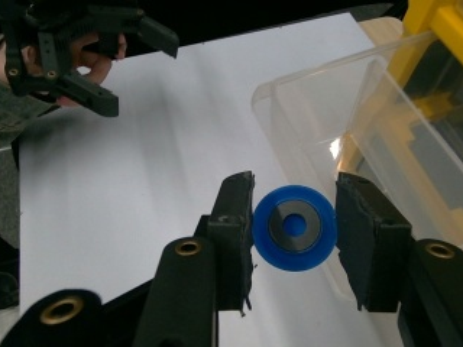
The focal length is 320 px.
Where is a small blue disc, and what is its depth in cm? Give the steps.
Location: (294, 216)
Opposite edges: (294, 185), (294, 271)
Span in the image = 271 - 185 = 86 px
Physical span ~ 2.4 cm
Distance = focal length * physical span / span in the image = 320 * 2.4 / 86 = 8.9 cm
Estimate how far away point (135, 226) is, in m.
0.333
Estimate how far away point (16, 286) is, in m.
0.445
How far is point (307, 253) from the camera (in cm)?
8.8
